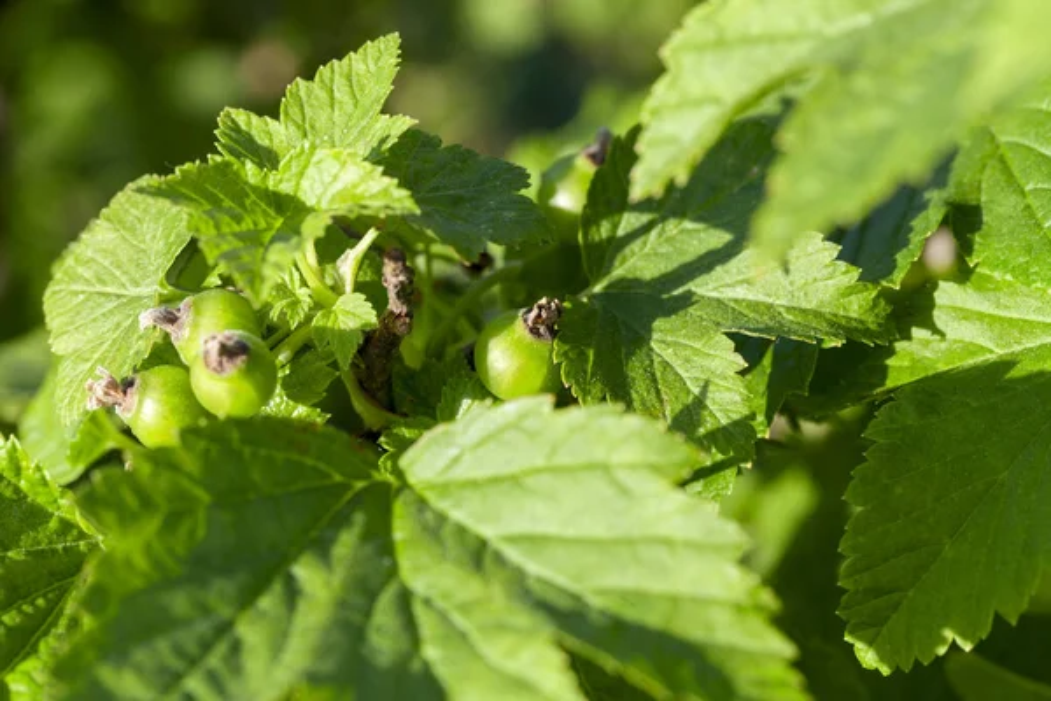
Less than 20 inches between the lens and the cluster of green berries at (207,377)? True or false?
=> True
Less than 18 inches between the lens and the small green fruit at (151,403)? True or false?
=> True
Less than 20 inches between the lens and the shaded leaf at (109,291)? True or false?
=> True
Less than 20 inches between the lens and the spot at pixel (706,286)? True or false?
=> True
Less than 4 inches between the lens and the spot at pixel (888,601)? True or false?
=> False
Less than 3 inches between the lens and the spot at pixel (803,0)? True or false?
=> False
